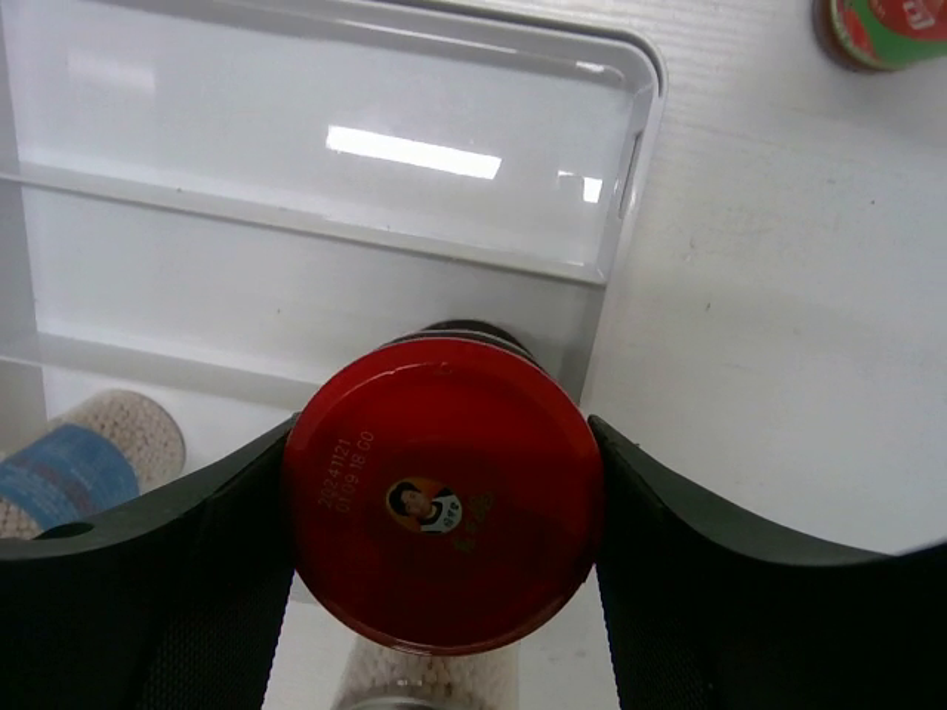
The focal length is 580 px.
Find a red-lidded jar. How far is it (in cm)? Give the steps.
Position in the image: (441, 465)
Edge pixels: (297, 569), (586, 425)
Apparent span = √((586 − 297)² + (569 − 425)²) = 323 px
Real span ≈ 6.5 cm
Depth = focal length × real span / apparent span = 580 × 6.5 / 323 = 11.7 cm
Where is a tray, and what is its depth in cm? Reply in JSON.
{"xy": [252, 191], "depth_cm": 25.1}
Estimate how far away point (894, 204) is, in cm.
23.7
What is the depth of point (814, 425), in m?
0.271
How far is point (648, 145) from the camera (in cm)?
20.2
